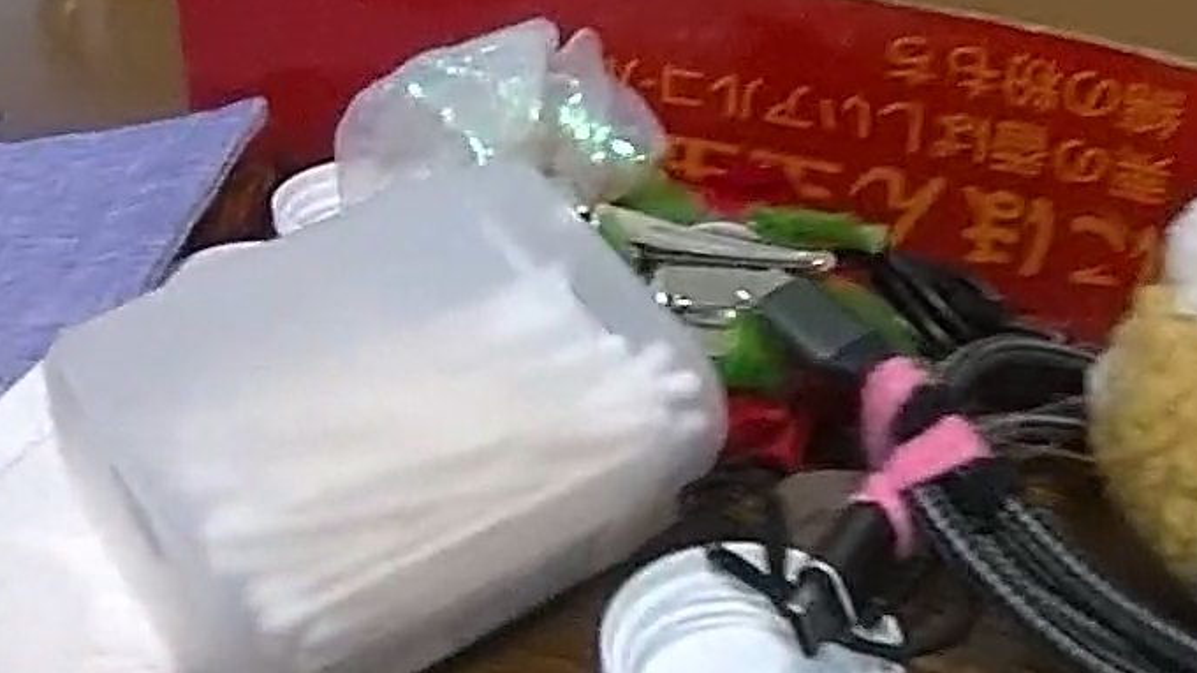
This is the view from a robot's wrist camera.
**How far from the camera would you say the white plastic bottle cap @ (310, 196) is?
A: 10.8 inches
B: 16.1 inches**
A

